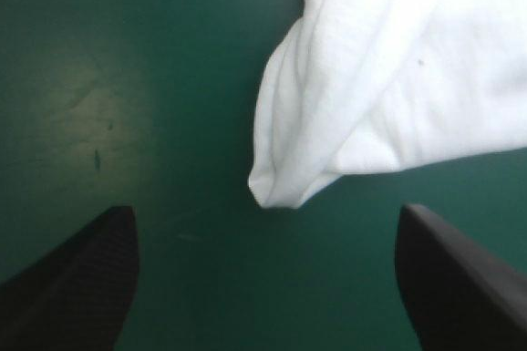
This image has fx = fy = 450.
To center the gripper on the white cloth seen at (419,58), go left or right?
right
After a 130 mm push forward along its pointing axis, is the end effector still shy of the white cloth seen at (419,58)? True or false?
False
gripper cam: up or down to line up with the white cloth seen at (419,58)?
up
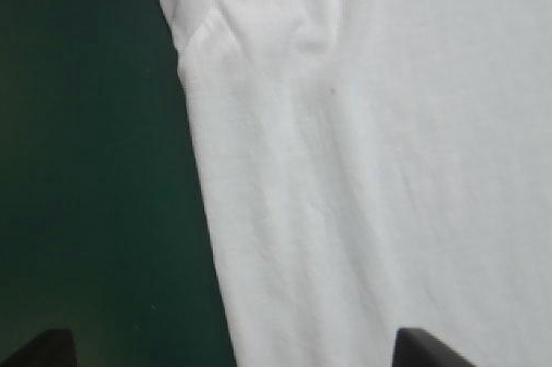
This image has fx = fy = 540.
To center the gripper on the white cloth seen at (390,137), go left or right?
right
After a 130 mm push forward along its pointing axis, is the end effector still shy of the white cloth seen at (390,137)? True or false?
True
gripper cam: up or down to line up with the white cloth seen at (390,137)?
up
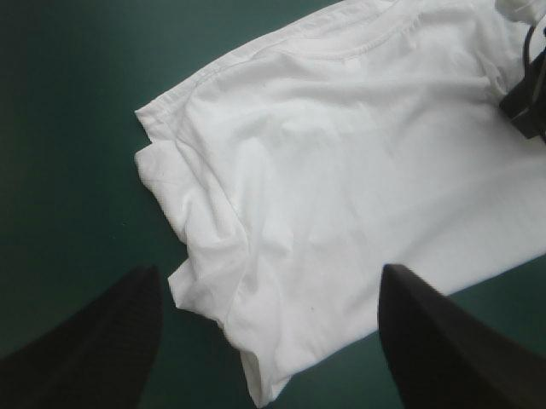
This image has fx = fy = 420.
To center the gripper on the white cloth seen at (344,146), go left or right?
right
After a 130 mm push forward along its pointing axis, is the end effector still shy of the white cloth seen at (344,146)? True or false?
True
